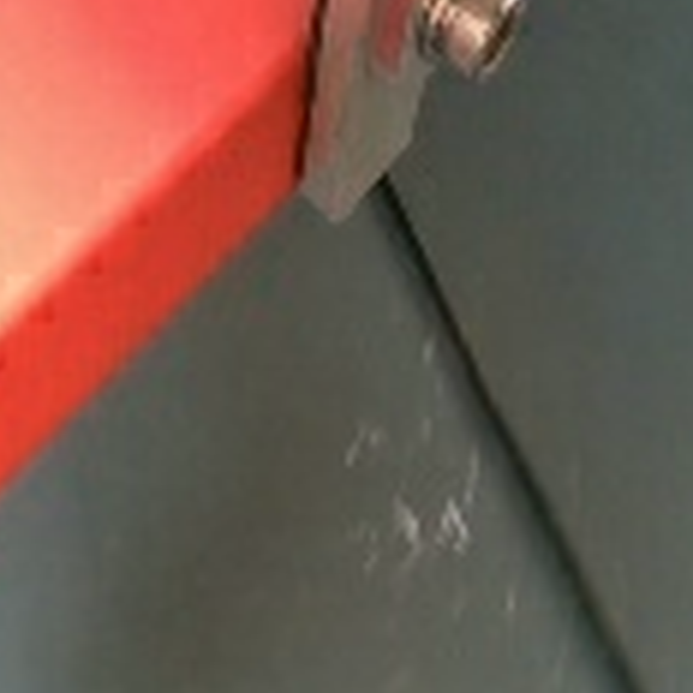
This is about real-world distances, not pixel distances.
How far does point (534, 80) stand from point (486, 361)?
0.07 metres

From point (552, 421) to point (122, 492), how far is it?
0.452ft

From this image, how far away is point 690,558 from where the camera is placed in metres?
0.29

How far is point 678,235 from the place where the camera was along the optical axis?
0.30m

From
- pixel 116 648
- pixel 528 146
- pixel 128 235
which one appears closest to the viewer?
pixel 128 235

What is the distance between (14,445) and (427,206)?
25.6 cm

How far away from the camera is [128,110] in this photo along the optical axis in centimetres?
10.7

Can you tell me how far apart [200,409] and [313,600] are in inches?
2.33

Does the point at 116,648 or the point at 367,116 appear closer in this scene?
the point at 367,116

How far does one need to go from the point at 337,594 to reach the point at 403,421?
0.05 m

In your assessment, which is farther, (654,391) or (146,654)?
(654,391)

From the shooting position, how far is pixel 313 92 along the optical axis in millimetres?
122

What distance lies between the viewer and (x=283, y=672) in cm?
28.6

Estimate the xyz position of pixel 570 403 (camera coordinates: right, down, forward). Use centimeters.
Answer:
(6.9, 1.3, 31.4)

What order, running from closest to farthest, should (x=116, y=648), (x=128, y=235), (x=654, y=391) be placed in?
(x=128, y=235), (x=116, y=648), (x=654, y=391)

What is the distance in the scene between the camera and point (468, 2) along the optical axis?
0.355 ft

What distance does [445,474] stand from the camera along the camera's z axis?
323 mm

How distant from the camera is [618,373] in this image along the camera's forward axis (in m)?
0.31

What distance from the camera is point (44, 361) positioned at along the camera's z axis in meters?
0.10

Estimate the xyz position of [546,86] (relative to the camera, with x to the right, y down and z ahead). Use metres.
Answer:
(0.067, -0.066, 0.328)

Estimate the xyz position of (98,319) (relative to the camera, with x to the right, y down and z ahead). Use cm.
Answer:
(-2.8, -0.2, 10.5)

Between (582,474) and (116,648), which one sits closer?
(116,648)

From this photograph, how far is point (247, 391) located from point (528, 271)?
0.321ft
